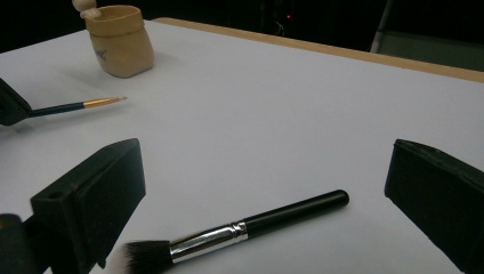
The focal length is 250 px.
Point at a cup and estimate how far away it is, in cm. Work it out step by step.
Pixel: (120, 39)
Opposite edges: (94, 48), (146, 32)
Size in pixels = √((146 - 94)² + (48 - 32)²) = 54 px
True size ≈ 7.1 cm
Distance = focal length × true size / size in pixels = 250 × 7.1 / 54 = 32.9 cm
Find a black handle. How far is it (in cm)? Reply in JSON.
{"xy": [288, 215], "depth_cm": 15.3}
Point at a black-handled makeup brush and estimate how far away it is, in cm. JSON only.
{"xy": [153, 255], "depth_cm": 13.6}
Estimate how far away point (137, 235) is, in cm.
15.9
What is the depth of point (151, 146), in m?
0.23
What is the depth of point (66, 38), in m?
0.49
